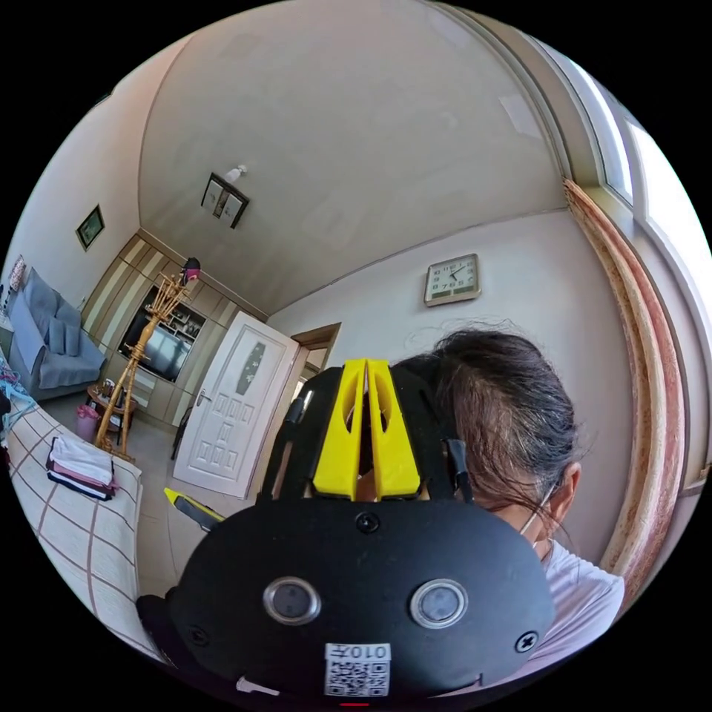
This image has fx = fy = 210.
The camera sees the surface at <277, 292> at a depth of 2926 mm.
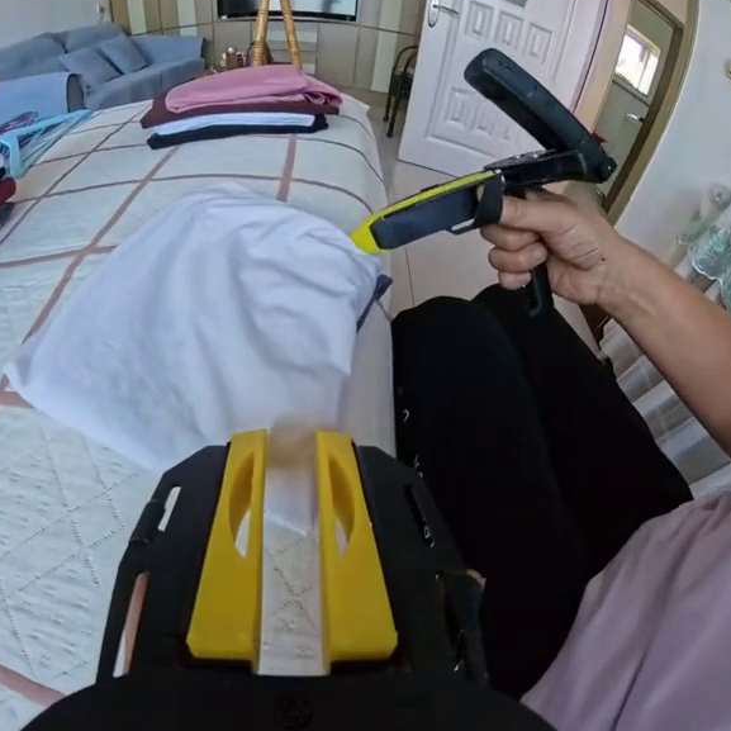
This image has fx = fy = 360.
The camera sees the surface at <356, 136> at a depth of 612 mm.
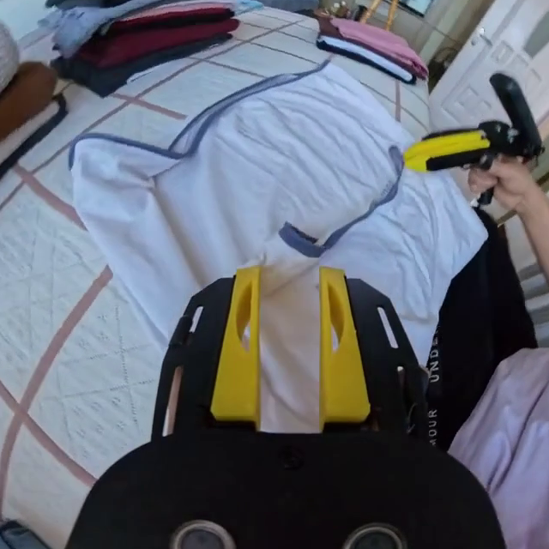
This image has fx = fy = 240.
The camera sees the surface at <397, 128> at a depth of 353 mm.
